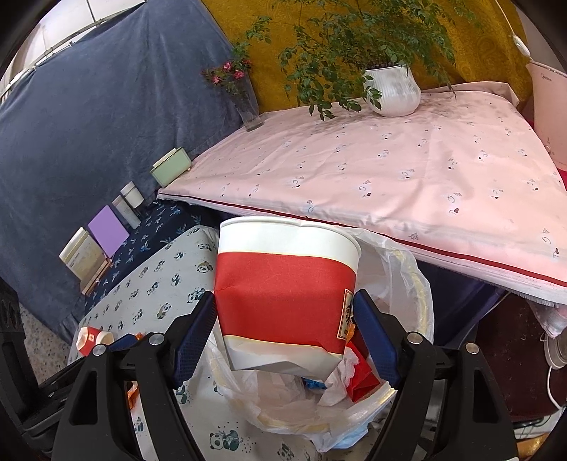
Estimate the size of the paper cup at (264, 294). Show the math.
True size ≈ 7.4 cm
Edge pixels: (214, 288), (350, 305)
Size in the image = sqrt((350 - 214)^2 + (305 - 288)^2) = 137 px
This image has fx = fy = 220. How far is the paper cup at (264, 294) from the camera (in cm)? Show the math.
Depth = focal length * true size / size in the image = 220 * 7.4 / 137 = 11.9 cm
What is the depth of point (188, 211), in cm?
80.9
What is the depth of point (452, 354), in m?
0.061
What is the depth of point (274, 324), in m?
0.106
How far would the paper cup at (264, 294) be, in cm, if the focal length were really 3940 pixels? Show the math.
Depth = focal length * true size / size in the image = 3940 * 7.4 / 137 = 212.8 cm
